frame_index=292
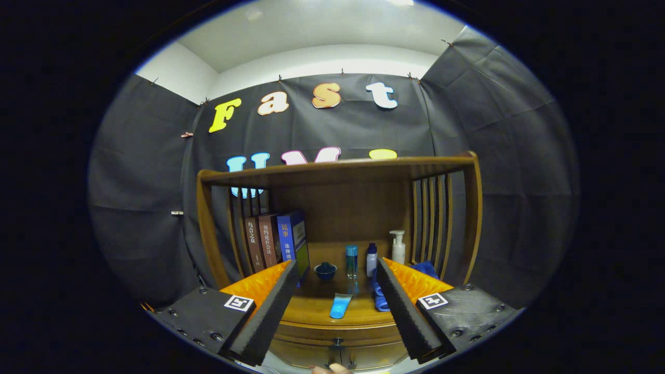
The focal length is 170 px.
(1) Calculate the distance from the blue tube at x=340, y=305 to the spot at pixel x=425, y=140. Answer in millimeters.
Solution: Approx. 1095 millimeters
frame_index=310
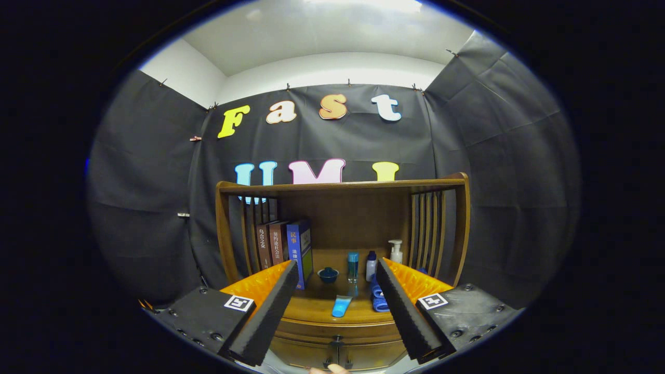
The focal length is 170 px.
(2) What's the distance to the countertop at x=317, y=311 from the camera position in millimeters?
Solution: Approx. 365 millimeters
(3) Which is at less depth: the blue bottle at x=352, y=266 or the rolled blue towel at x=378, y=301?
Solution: The rolled blue towel
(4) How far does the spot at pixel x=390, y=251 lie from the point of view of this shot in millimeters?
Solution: Approx. 641 millimeters
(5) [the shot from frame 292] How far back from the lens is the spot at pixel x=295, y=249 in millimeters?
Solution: Approx. 473 millimeters
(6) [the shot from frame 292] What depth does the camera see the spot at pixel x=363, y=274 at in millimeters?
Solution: Approx. 542 millimeters
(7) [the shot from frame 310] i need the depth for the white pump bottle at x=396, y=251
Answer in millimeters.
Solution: Approx. 555 millimeters
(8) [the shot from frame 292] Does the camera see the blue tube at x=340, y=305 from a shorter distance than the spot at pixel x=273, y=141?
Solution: Yep
